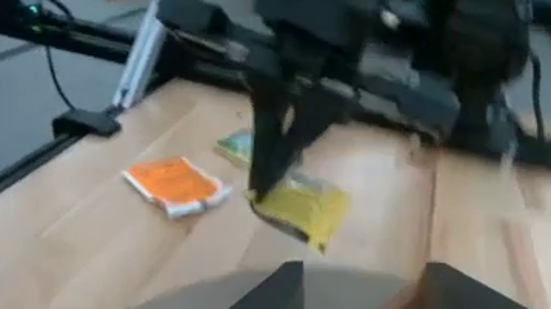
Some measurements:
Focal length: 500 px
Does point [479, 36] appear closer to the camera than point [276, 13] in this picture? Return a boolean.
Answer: False
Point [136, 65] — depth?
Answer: Its depth is about 22.7 inches.
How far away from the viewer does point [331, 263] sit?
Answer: It's 14.6 inches away.
